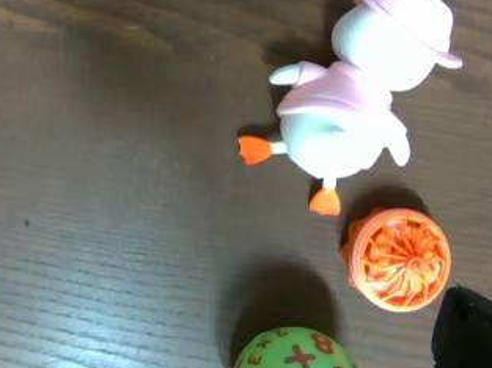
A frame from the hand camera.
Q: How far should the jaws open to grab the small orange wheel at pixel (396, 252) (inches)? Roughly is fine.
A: 2 in
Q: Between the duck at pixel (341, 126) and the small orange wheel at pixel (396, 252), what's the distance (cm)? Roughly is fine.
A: 8 cm
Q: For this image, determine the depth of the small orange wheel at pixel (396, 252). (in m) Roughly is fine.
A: 0.26 m
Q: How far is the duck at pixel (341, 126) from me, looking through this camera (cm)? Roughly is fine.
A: 23 cm
